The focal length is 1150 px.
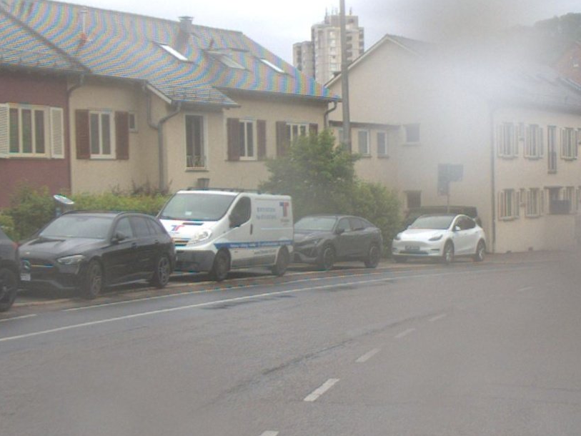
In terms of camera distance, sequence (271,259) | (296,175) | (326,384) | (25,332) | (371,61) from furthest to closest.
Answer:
(371,61), (296,175), (271,259), (25,332), (326,384)

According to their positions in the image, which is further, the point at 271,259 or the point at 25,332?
the point at 271,259

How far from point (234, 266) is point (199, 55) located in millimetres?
18752

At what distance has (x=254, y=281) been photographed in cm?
2735

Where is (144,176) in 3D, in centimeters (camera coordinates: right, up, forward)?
(-473, 130, 3796)

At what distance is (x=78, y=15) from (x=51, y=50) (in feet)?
18.2

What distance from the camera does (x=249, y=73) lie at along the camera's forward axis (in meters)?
44.2

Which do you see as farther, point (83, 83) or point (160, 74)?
point (160, 74)

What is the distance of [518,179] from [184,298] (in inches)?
1300

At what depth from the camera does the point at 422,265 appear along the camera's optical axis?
36.6 meters

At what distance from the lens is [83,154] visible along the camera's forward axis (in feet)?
118

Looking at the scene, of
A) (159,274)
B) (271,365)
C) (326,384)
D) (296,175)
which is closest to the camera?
(326,384)

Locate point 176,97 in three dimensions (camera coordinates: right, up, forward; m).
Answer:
(-3.66, 3.68, 37.37)

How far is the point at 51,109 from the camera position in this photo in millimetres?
34769

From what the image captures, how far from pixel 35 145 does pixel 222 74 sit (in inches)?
404

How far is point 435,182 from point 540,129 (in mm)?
6681

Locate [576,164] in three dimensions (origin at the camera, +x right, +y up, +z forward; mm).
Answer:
(14633, 2633, 58316)

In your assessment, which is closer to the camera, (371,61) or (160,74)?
(160,74)

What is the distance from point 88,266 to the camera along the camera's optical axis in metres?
20.4

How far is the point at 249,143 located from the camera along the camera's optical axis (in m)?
43.0

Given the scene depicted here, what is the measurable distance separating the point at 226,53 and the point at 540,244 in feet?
61.0

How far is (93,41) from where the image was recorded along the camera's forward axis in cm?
3885

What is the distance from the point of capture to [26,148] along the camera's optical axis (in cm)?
3430
